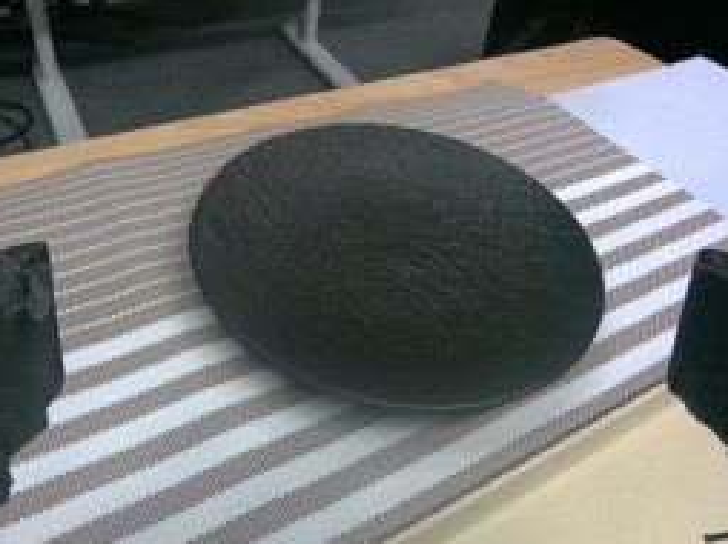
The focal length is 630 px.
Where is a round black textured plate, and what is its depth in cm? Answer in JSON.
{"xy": [396, 267], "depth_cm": 32.4}
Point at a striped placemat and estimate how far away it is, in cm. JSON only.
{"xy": [210, 479], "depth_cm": 24.0}
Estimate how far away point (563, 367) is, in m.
0.265
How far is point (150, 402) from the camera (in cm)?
26.2
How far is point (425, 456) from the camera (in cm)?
25.5
